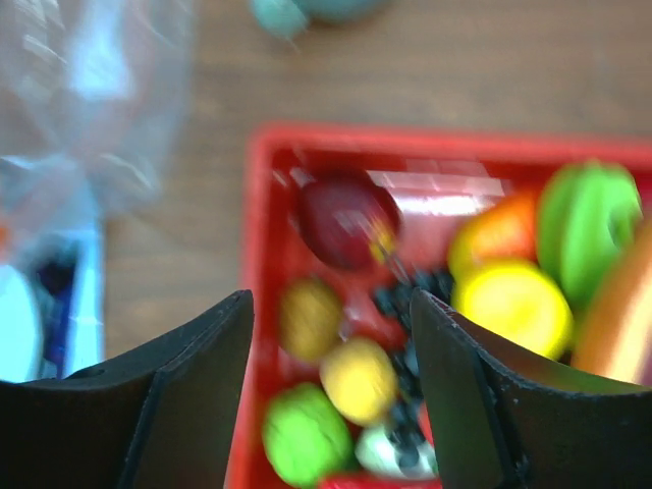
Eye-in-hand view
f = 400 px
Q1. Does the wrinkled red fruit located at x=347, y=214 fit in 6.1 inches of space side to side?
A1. yes

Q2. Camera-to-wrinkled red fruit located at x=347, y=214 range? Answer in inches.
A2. around 11.1 inches

